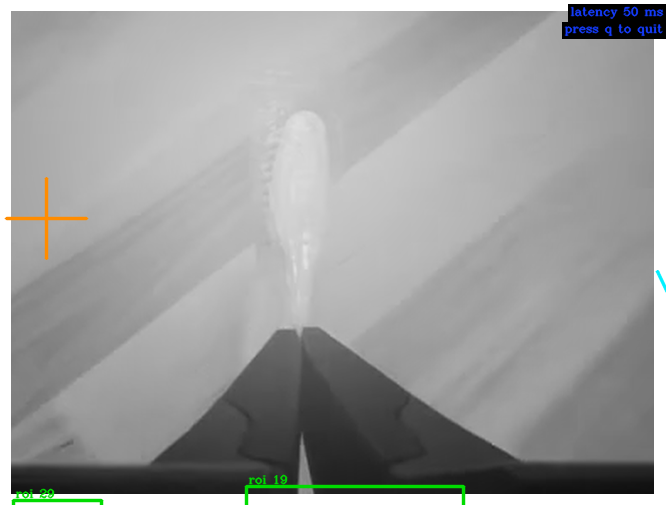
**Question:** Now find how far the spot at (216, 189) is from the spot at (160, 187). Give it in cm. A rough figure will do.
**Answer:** 2 cm

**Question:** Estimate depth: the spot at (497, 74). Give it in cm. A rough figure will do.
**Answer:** 20 cm

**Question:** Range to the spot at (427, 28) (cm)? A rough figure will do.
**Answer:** 20 cm

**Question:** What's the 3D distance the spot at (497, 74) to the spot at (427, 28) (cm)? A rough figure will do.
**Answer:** 3 cm

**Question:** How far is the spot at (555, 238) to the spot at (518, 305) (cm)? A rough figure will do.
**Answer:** 3 cm

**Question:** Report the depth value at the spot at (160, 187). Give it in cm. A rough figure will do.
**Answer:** 17 cm

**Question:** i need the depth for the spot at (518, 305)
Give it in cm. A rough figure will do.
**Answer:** 19 cm

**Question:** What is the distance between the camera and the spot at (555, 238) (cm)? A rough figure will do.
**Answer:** 19 cm

